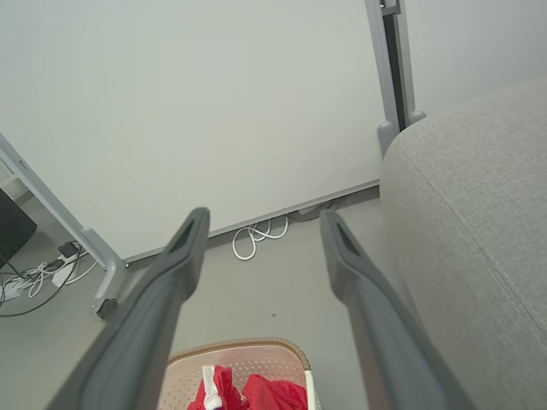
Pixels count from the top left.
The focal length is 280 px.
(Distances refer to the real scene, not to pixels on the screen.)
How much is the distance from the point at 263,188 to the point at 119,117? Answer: about 0.413 m
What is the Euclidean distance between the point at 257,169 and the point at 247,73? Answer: about 0.249 m
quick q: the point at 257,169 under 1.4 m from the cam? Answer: yep
